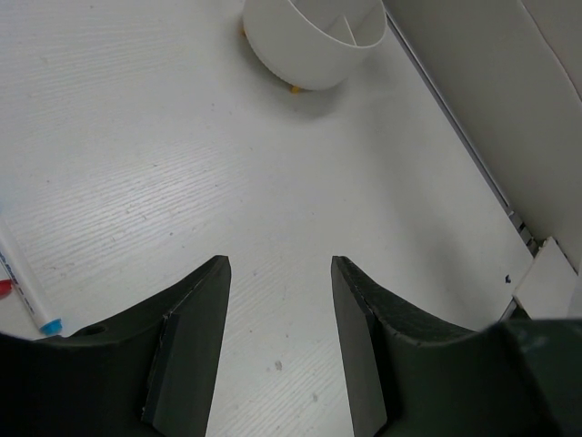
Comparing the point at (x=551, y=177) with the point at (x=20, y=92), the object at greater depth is the point at (x=551, y=177).
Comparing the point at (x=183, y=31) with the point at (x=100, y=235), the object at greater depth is the point at (x=183, y=31).
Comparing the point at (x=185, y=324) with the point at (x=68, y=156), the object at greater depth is the point at (x=68, y=156).
